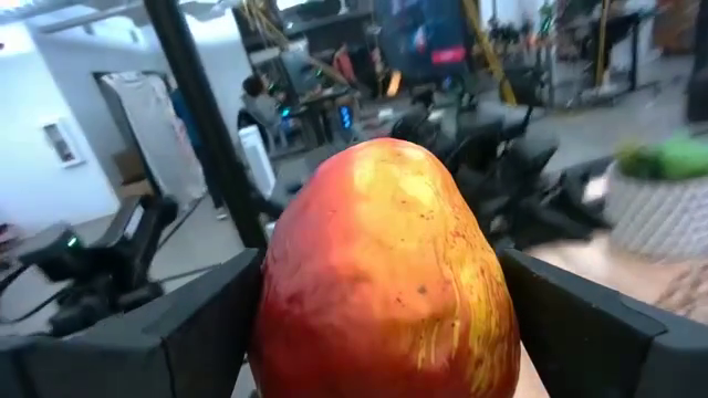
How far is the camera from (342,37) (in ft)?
13.370

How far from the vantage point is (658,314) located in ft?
0.218

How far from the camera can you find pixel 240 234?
566mm

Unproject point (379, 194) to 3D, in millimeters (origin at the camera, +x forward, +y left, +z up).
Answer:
(86, -7, 2)

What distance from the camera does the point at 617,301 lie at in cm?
7.2

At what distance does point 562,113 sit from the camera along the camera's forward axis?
382.7 cm

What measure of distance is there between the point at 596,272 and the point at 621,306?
56.5 centimetres

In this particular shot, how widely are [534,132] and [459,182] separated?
0.121 meters

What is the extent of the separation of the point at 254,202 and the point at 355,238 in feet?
1.630

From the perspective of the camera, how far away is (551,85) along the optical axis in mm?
4386

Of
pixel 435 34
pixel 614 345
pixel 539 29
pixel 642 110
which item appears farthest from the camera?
pixel 539 29

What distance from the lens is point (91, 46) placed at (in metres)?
4.516

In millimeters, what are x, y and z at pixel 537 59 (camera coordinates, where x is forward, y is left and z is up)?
(4418, -2306, 1784)

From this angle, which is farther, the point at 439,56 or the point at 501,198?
the point at 439,56

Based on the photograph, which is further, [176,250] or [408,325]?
[176,250]

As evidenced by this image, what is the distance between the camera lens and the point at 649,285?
48.6cm

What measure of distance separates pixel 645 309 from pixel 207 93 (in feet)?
1.730
